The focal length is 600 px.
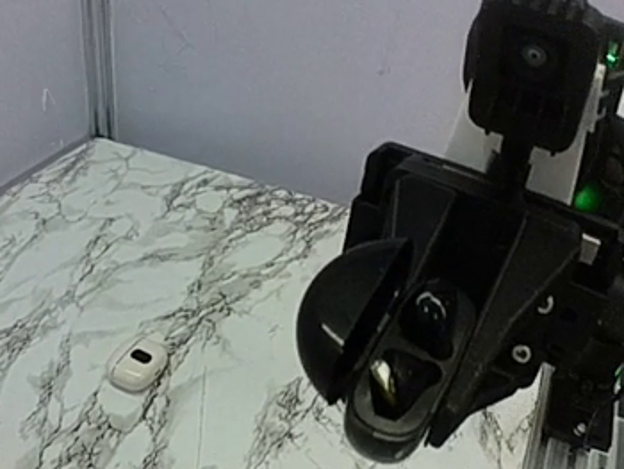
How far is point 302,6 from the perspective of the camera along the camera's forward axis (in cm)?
73.7

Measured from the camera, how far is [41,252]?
2.121 ft

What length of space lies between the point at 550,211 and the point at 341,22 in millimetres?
594

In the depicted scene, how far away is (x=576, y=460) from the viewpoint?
1.560 feet

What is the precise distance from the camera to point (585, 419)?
50.0 cm

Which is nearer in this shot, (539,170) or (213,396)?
(539,170)

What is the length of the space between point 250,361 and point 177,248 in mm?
193

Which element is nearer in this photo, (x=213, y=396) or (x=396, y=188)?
(x=396, y=188)

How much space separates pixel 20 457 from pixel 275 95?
1.879ft

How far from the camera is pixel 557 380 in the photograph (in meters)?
0.538

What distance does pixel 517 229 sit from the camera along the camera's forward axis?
0.631 feet

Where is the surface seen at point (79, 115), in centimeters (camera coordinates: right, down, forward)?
(-36.9, -19.5, 90.2)

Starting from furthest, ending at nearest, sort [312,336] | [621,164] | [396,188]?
[621,164] > [396,188] > [312,336]

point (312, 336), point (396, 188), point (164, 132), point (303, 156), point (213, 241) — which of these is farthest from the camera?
point (164, 132)

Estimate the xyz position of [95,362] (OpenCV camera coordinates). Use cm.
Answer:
(-19.8, 11.7, 51.7)

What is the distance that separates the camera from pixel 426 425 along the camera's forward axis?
13.5 cm

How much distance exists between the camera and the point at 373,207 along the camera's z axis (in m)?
0.232

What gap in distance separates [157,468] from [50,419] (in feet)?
0.348

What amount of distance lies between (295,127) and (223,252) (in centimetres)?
23.8

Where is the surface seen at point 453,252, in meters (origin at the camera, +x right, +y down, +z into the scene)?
(0.048, 0.006, 0.200)

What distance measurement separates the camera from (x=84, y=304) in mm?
582

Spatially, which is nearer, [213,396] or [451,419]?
[451,419]

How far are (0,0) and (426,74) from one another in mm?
557
